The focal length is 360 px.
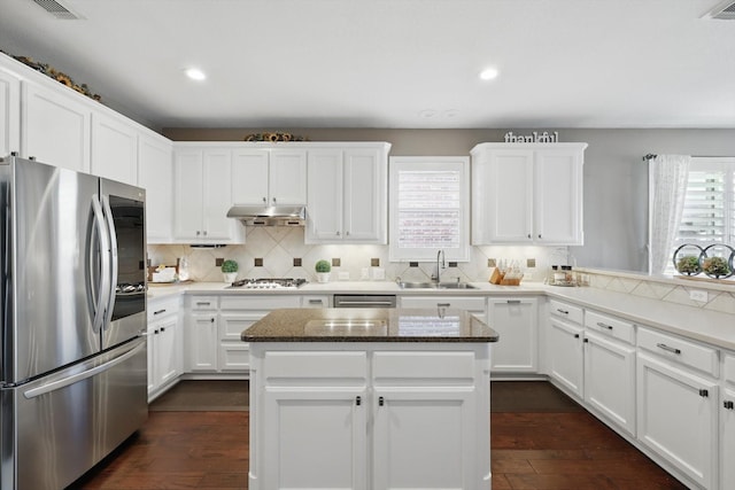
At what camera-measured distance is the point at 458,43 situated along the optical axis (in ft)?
7.62

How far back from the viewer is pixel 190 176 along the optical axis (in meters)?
3.74

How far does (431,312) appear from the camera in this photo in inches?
87.7

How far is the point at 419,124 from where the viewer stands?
3893 millimetres

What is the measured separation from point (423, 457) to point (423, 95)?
2743 mm

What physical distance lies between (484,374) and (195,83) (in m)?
3.01

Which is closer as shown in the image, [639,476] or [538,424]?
[639,476]

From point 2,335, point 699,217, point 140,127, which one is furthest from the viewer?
point 699,217

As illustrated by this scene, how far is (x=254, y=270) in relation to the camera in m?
4.05

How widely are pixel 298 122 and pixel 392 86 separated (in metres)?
1.28

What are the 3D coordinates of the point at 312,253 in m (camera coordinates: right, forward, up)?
(-0.62, 4.05, -0.09)

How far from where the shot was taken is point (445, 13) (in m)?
2.03

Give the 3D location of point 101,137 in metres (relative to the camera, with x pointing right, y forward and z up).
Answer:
(-1.99, 2.67, 0.81)

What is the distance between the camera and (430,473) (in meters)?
1.62

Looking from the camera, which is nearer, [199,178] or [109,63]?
[109,63]

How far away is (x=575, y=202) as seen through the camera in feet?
12.1

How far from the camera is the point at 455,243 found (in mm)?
4035

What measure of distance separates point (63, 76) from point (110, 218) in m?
1.09

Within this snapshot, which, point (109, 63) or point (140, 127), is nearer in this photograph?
point (109, 63)

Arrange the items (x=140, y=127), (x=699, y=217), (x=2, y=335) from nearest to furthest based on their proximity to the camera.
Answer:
(x=2, y=335) → (x=140, y=127) → (x=699, y=217)

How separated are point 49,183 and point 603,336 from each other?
11.4ft

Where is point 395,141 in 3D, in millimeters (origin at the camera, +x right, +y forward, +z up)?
(318, 4043, 1169)

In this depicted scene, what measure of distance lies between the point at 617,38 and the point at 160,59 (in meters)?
3.07
